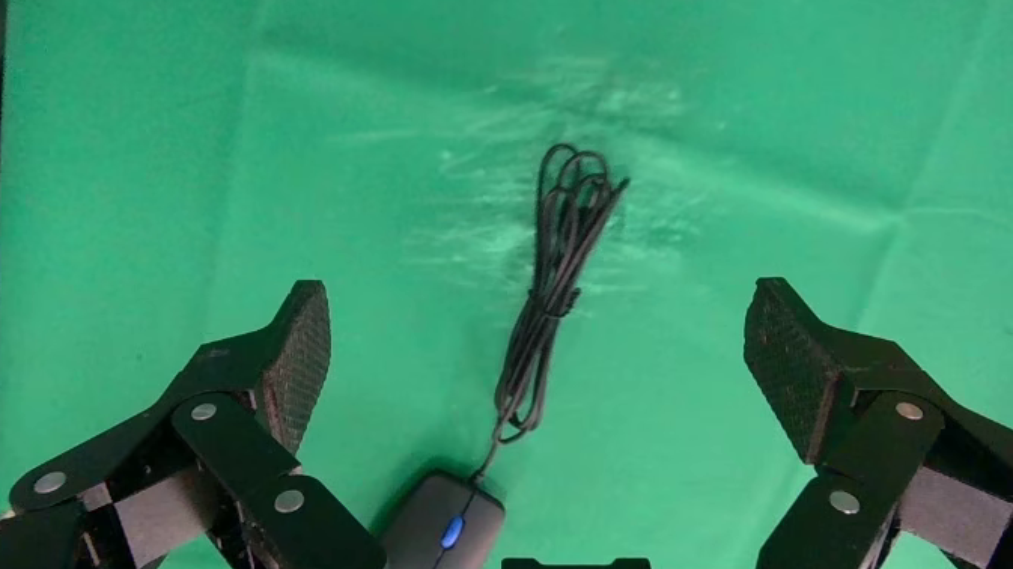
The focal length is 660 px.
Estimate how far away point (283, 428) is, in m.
0.12
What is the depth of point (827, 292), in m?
0.34
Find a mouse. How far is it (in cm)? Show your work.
Location: (440, 535)
Edge pixels: (395, 513), (487, 557)
Apparent span = √((487 − 395)² + (557 − 513)²) = 102 px
True span ≈ 5.4 cm
Depth = focal length × true span / apparent span = 660 × 5.4 / 102 = 34.9 cm
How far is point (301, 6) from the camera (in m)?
0.28
